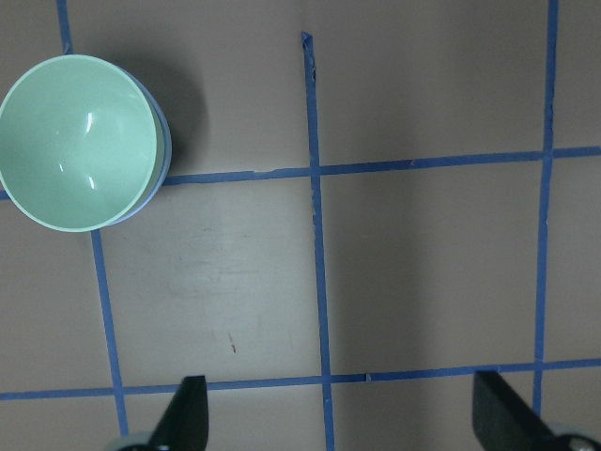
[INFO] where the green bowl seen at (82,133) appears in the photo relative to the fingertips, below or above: above
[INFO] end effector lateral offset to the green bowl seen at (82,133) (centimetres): 23.5 to the left
